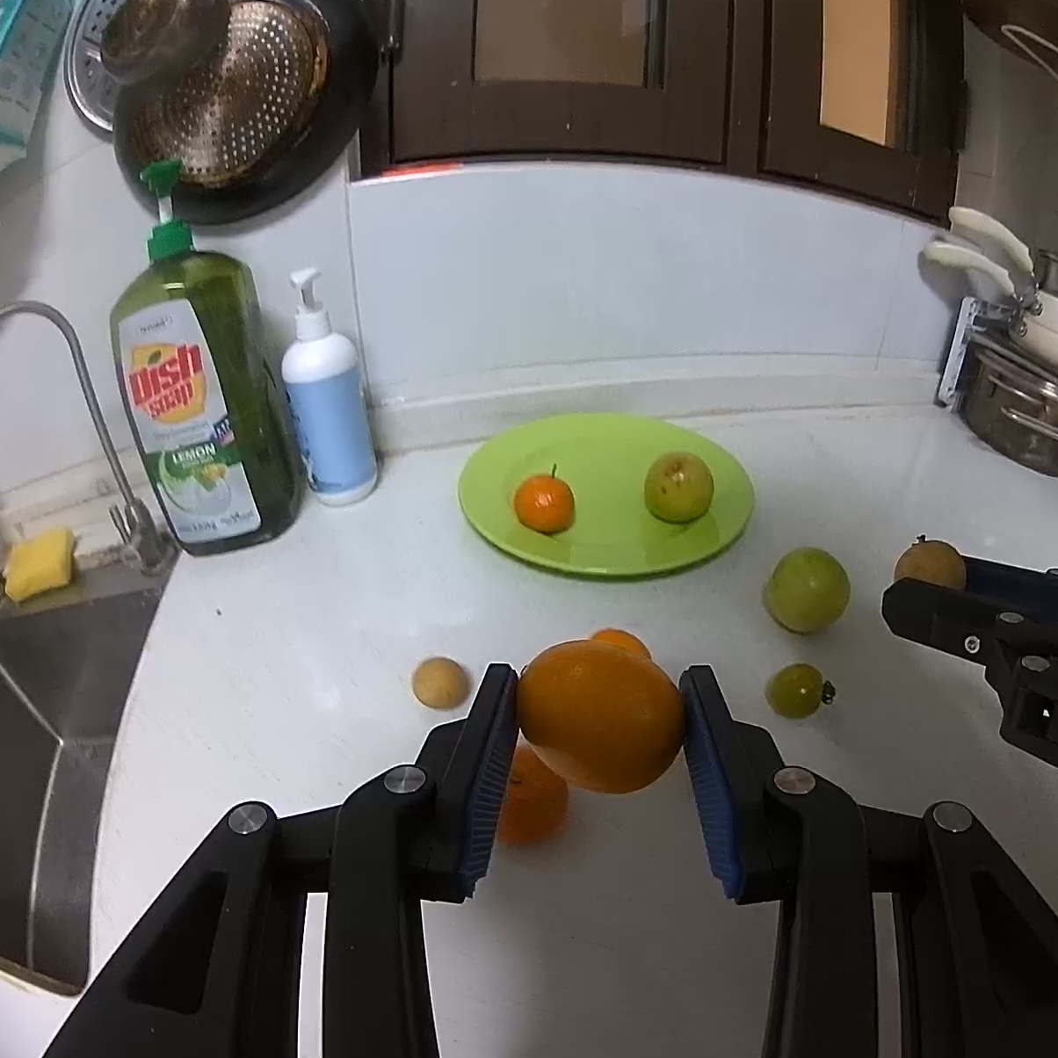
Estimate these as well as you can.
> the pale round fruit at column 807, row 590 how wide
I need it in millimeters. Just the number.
49
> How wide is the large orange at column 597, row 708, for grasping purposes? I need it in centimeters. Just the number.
3.6
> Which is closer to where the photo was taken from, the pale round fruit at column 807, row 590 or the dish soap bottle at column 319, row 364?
pale round fruit
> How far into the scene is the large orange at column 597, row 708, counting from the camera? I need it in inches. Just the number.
4.0
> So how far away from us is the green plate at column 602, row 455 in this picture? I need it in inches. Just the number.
18.0
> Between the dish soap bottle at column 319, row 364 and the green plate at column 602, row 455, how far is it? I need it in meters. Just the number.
0.243
